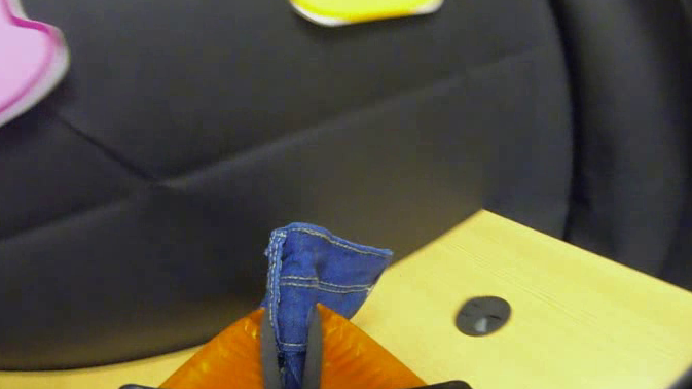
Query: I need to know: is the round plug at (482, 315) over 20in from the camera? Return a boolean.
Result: false
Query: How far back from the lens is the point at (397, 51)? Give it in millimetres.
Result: The point at (397, 51) sits 288mm from the camera.
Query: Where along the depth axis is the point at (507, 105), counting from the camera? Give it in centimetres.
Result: From where the picture was taken, the point at (507, 105) is about 40.8cm away.
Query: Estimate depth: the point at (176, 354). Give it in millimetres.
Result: The distance between the lens and the point at (176, 354) is 355mm.
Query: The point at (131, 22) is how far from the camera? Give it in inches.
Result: The point at (131, 22) appears at a camera distance of 6.4in.
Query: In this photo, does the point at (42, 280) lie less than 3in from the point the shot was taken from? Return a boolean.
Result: false
